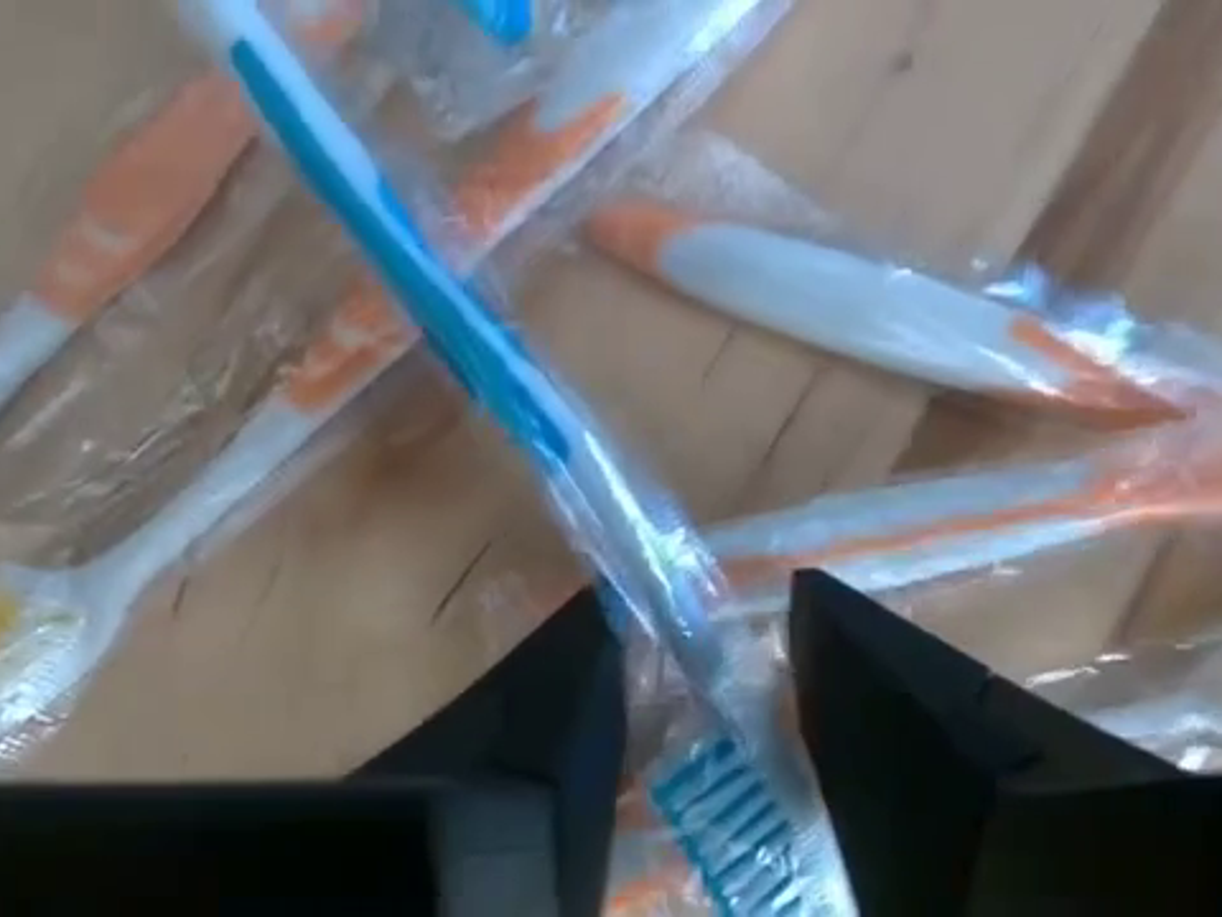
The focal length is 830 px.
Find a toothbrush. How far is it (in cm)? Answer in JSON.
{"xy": [838, 301], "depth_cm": 11.9}
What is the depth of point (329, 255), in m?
0.111
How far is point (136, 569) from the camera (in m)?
0.108
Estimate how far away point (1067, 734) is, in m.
0.062
